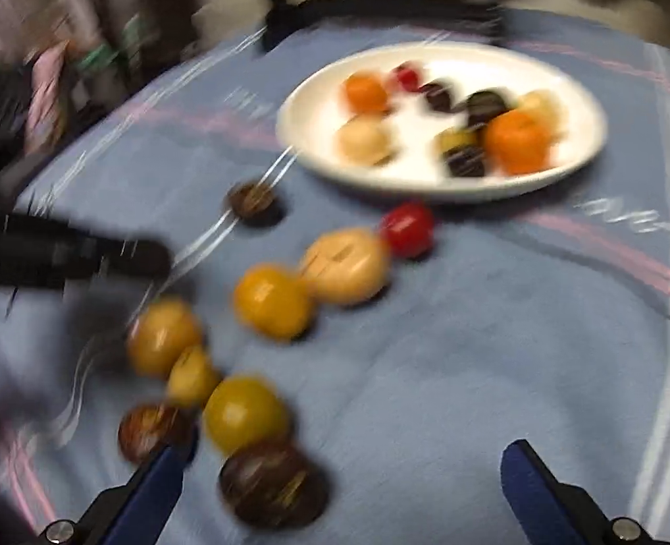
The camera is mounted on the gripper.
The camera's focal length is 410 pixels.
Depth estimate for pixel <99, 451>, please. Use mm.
approximately 185 mm

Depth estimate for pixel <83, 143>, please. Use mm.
approximately 477 mm

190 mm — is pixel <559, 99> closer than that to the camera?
no

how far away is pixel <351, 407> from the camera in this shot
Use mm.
approximately 180 mm

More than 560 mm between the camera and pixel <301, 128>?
no

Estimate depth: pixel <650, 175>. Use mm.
approximately 238 mm

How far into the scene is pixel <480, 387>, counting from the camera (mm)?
approximately 173 mm

